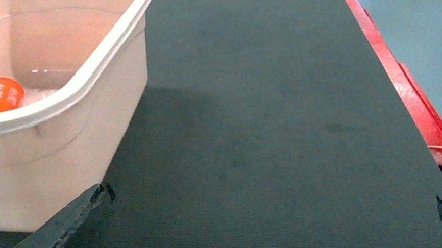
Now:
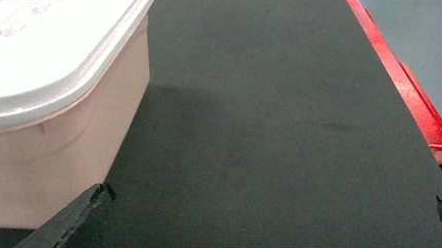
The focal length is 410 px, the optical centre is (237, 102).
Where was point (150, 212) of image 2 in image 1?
[148, 214]
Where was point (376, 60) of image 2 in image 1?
[375, 61]
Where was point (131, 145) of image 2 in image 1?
[129, 146]
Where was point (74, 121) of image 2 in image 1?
[70, 123]
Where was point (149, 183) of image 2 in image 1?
[147, 184]
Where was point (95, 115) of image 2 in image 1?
[92, 117]
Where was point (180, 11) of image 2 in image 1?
[178, 12]
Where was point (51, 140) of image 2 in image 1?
[47, 142]
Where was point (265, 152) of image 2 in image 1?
[264, 153]
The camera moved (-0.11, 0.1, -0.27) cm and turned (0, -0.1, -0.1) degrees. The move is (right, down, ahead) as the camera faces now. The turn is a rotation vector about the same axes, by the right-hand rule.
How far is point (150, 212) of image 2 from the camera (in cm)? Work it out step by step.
Match in image 1: (148, 214)
Lens distortion: small
Corrected for the turn = (148, 214) rotated by (0, 0.1, 0.1) degrees = (149, 214)
Disparity in y = 214 - 212 = 2 px, too small to triangulate
Estimated depth ≈ 38.5 cm
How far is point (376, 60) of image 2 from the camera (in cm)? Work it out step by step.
Match in image 1: (375, 61)
Lens distortion: small
Corrected for the turn = (375, 61) rotated by (0, 0.1, 0.1) degrees = (376, 61)
Disparity in y = 61 - 60 = 1 px, too small to triangulate
Estimated depth ≈ 68.1 cm
